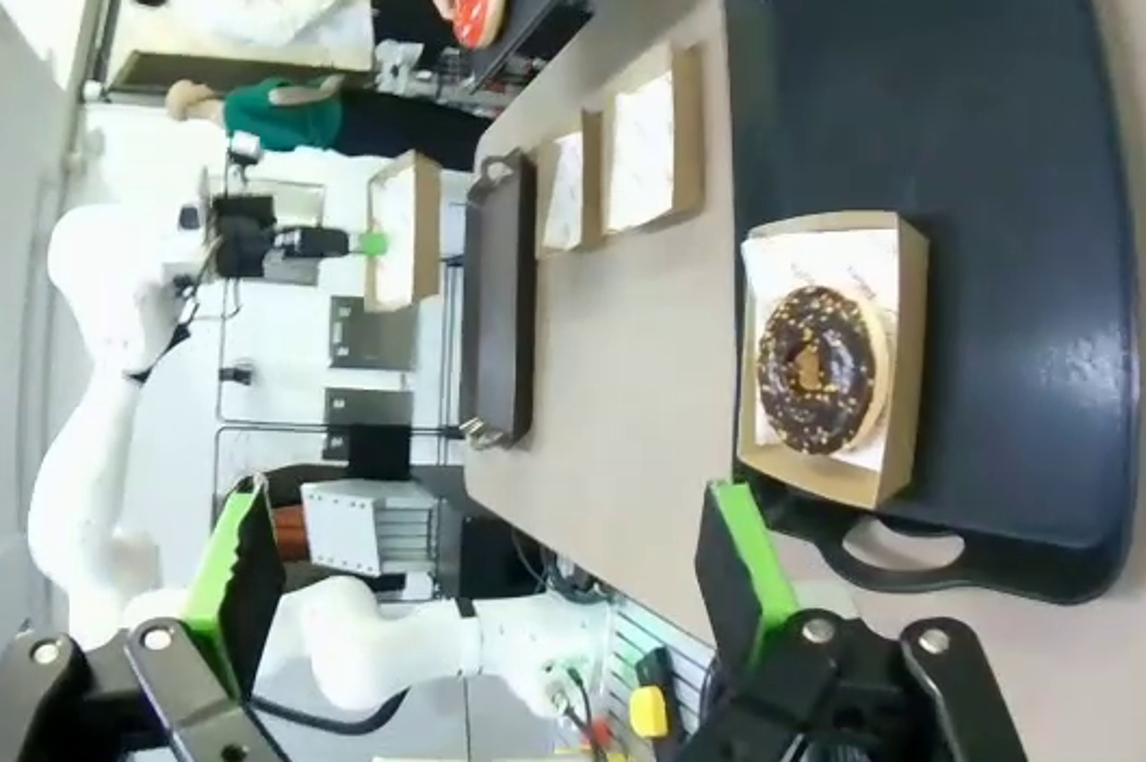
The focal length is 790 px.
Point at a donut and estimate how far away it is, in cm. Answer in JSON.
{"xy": [822, 349], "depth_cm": 39.2}
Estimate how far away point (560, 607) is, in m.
1.057
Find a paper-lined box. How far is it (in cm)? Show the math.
Position in the image: (404, 191)
Edges: (401, 307), (405, 155)
Size in the image = sqrt((405 - 401)^2 + (307 - 155)^2) = 152 px
Real size: about 14.9 cm
Depth = focal length * real size / size in the image = 790 * 14.9 / 152 = 77.4 cm
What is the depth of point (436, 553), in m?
2.053
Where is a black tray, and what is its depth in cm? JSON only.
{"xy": [917, 53], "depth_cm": 36.2}
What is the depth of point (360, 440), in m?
2.662
